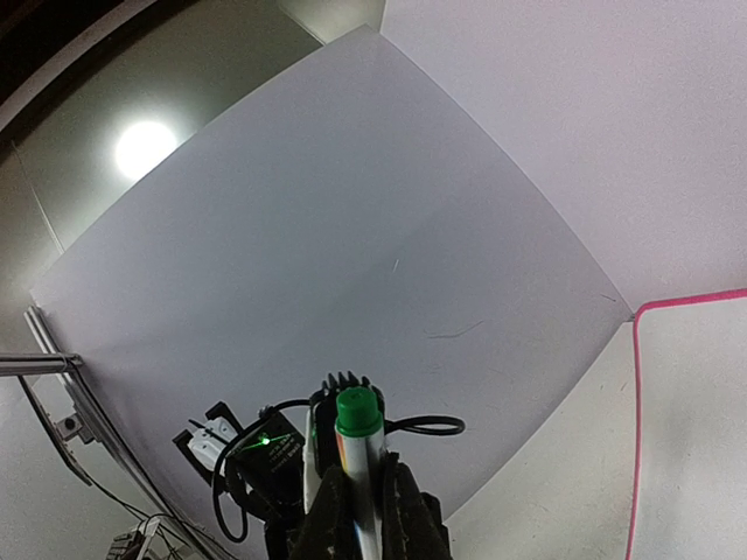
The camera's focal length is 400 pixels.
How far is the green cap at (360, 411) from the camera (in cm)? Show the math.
Physical size ~ 1.1 cm
Edge pixels: (360, 387), (360, 436)
Size in pixels = 436 - 387 = 49 px
Distance from the camera = focal length * physical size / size in pixels = 400 * 1.1 / 49 = 9.0 cm
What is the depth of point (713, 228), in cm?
49.0
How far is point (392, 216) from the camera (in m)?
0.814
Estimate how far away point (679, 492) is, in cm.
22.4
